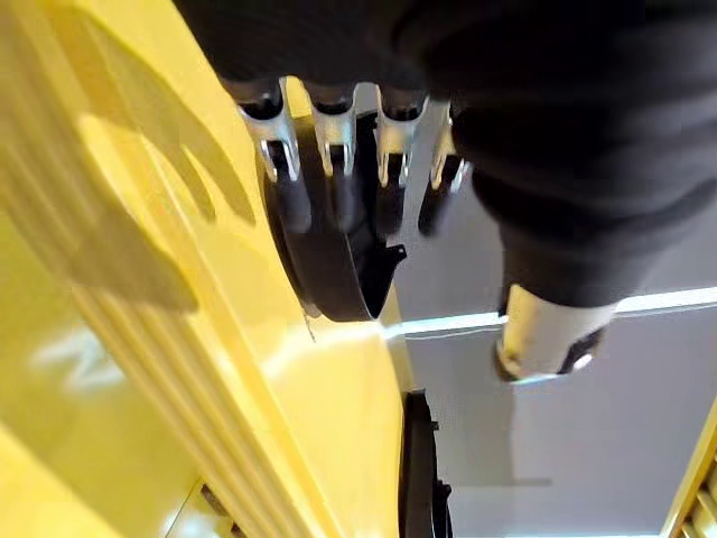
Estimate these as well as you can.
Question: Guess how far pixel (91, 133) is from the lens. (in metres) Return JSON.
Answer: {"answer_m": 0.100}

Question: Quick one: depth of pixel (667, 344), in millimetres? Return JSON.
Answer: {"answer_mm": 939}

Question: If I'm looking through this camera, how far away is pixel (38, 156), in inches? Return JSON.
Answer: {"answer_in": 4.2}

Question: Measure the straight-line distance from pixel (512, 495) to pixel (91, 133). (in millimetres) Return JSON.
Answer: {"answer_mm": 1557}

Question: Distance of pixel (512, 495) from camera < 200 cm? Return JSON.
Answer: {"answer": true}

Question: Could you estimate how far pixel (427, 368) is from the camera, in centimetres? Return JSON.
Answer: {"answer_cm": 105.0}

